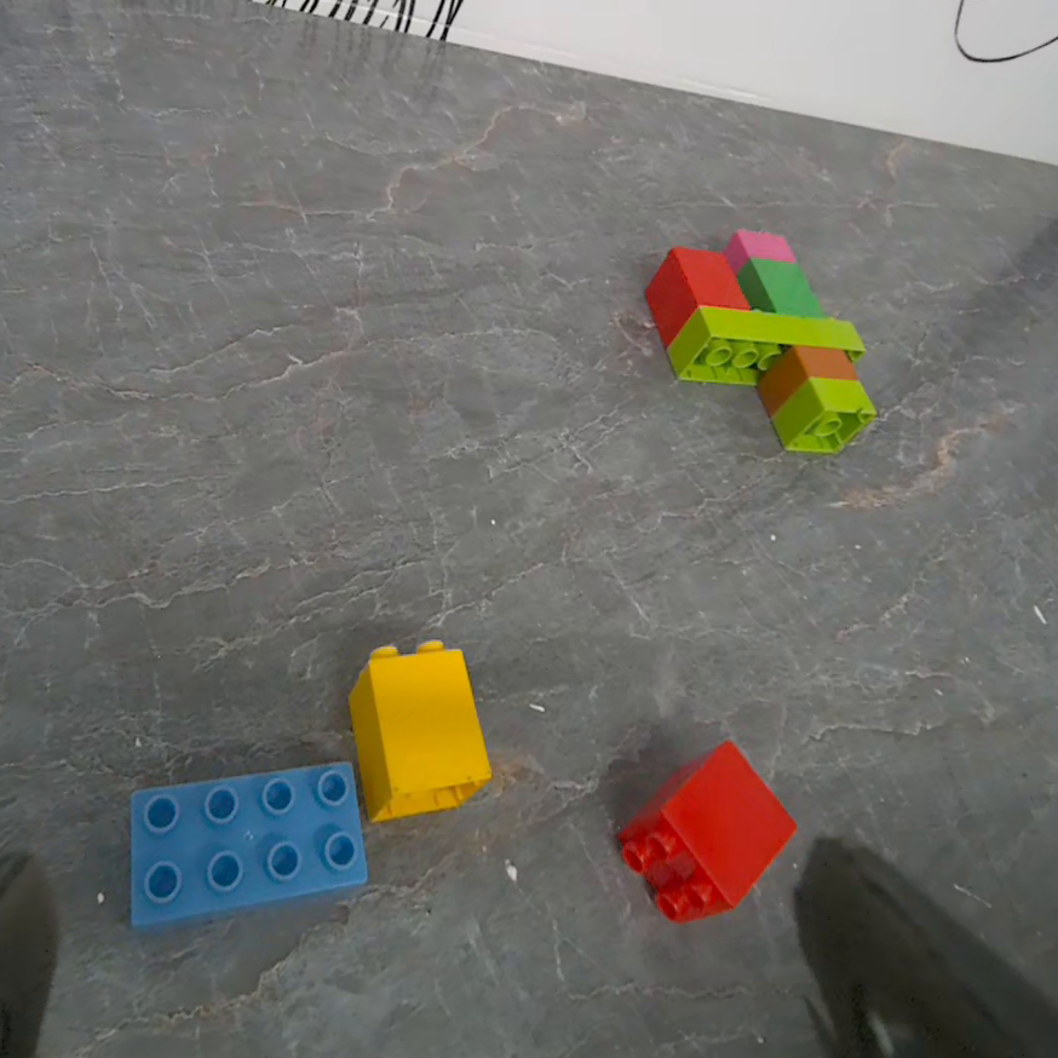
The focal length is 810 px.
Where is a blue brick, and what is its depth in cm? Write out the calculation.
Location: (246, 845)
Endpoints: (131, 861), (362, 829)
Span in pixels = √((362 - 131)² + (861 - 829)²) = 233 px
Real span ≈ 6.3 cm
Distance = focal length × real span / span in pixels = 810 × 6.3 / 233 = 21.9 cm
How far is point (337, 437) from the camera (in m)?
0.335
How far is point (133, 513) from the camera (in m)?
0.293
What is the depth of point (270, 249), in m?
0.383
